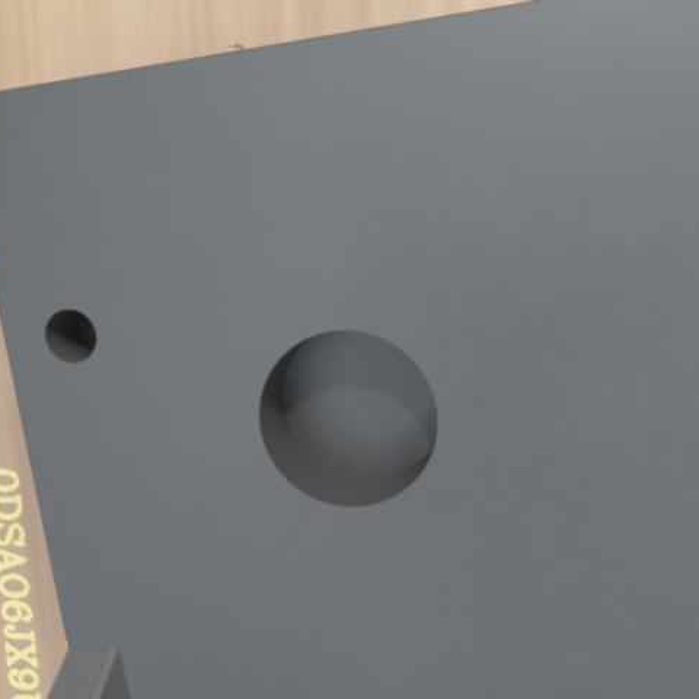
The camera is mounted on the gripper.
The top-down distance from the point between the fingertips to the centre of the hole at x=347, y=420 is 2.8 cm.
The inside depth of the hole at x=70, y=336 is 1.4 cm.
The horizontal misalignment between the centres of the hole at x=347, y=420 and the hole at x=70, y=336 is 5.8 cm.
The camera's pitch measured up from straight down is 15 degrees.
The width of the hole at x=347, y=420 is 3.6 cm.
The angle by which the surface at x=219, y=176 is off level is 0 degrees.
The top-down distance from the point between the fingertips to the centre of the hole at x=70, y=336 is 8.6 cm.
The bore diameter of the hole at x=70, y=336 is 1.1 cm.
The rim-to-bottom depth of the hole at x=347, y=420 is 1.8 cm.
